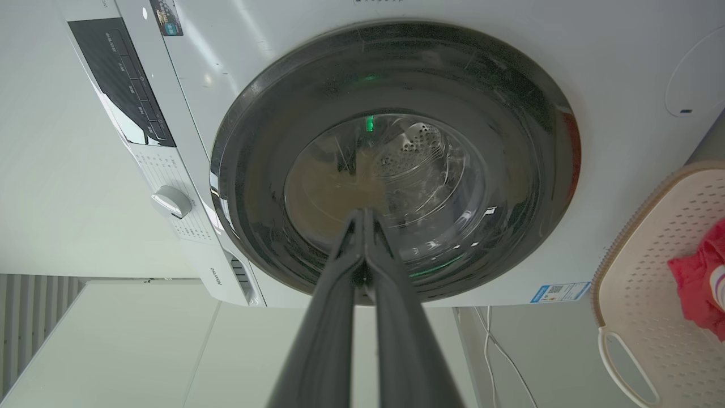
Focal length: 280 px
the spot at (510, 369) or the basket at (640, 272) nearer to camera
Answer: basket at (640, 272)
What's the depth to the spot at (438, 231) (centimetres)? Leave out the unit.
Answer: 51.0
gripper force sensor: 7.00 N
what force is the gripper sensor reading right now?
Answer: 7.00 N
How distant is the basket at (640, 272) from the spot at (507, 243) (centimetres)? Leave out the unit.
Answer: 20.9
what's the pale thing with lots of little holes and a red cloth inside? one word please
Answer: basket
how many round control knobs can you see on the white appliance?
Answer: there is one round knob.
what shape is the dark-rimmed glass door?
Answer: round
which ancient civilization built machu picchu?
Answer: the inca
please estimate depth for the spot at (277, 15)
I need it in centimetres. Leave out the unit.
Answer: 28.4
